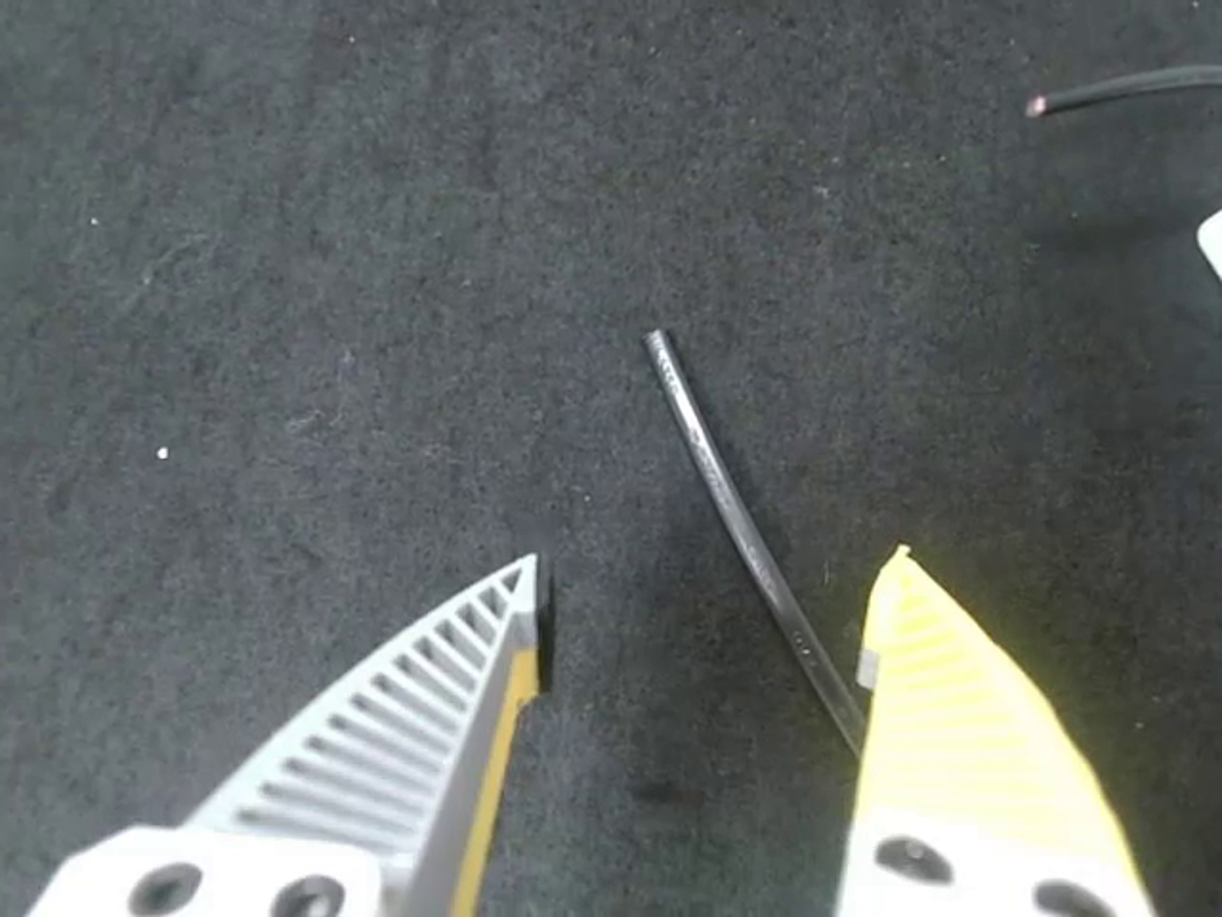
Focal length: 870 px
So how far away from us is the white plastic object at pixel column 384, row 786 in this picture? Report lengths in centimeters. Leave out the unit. 8.6
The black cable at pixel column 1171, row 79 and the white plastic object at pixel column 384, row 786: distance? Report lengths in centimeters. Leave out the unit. 18.9
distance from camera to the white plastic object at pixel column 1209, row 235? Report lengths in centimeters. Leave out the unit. 16.0
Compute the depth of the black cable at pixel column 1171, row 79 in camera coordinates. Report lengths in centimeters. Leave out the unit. 16.9
